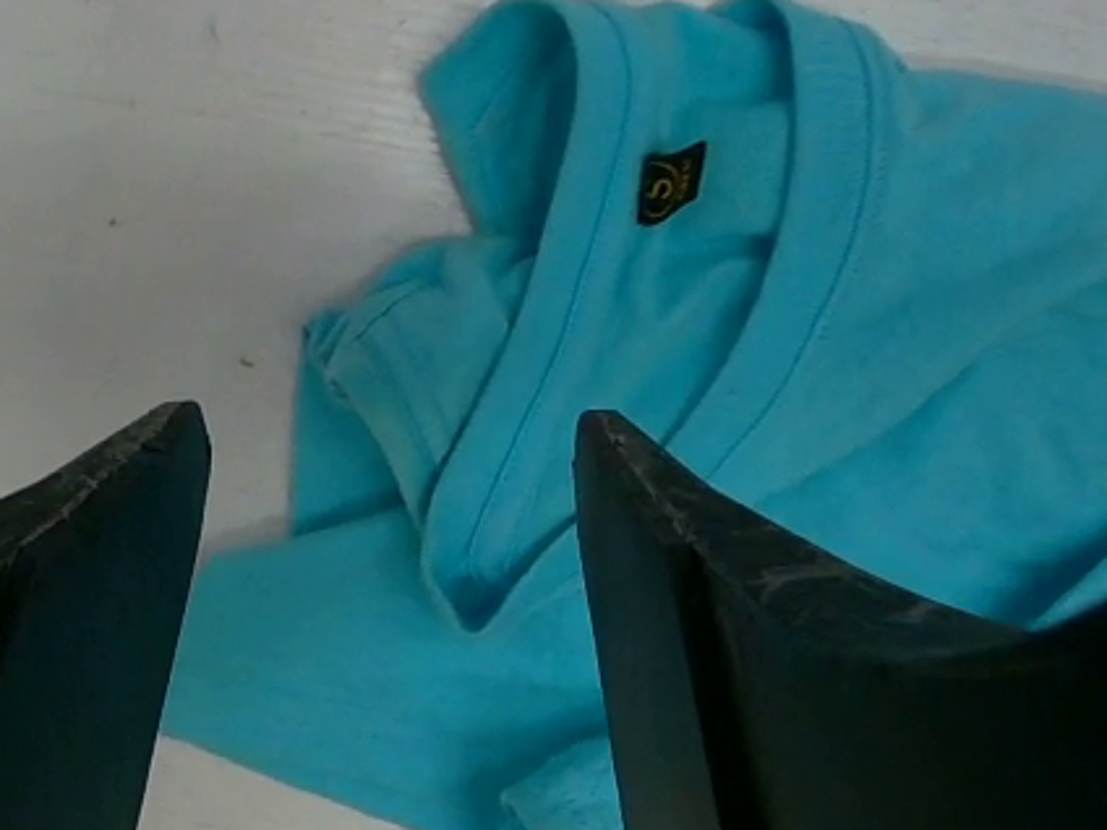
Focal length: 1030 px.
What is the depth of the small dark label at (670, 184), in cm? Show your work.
True span ≈ 1.6 cm
Edges: (664, 221), (676, 149)
Apparent span = √((676 − 664)² + (221 − 149)²) = 73 px
Distance from the camera = focal length × true span ÷ apparent span = 1030 × 1.6 ÷ 73 = 22.6 cm
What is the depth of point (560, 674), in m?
0.268
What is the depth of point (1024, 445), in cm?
25.7
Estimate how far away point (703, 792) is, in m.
0.081
